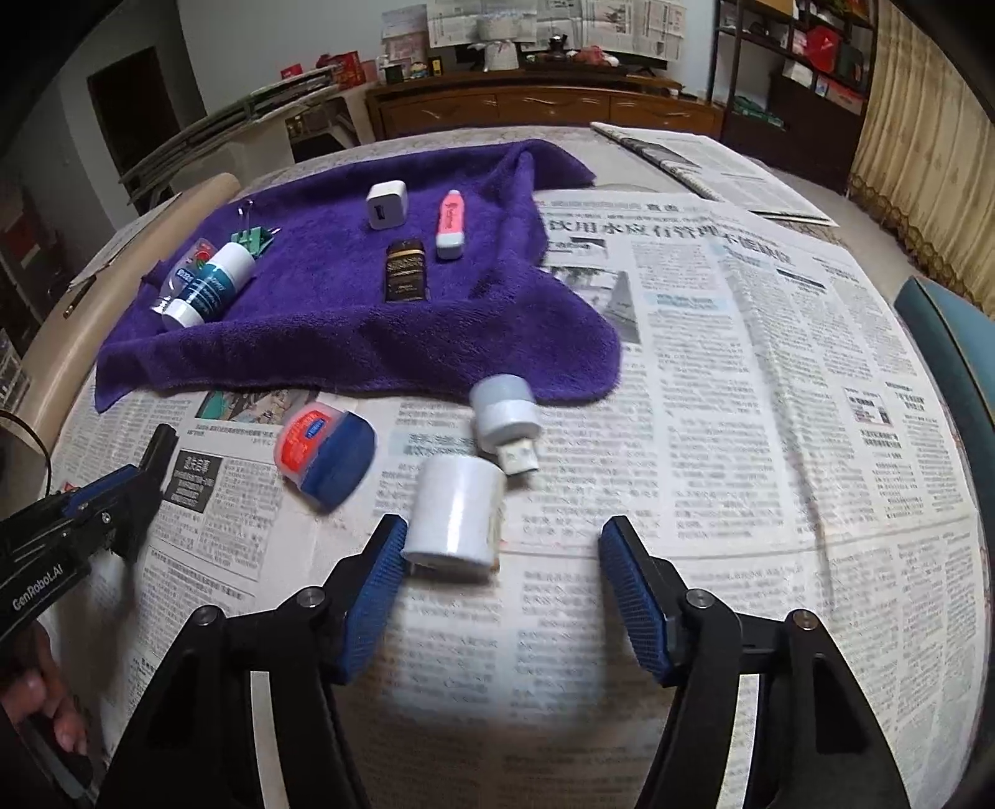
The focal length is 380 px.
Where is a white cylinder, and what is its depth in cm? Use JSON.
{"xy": [454, 526], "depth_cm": 10.2}
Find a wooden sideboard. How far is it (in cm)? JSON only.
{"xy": [502, 96], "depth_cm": 136.5}
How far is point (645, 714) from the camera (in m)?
0.090
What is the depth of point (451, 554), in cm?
9.7
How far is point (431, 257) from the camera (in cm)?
20.9
